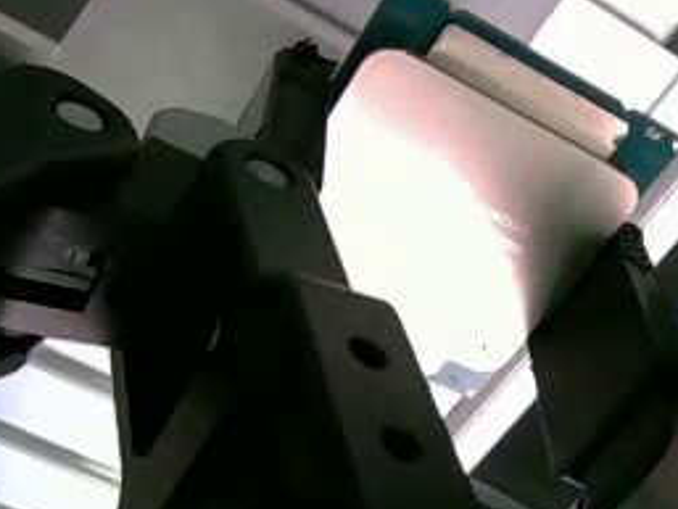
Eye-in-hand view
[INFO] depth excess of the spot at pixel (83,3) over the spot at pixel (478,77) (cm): 12.9
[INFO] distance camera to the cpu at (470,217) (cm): 14.5
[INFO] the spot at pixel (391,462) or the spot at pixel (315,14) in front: spot at pixel (391,462)
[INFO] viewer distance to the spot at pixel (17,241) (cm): 10.4
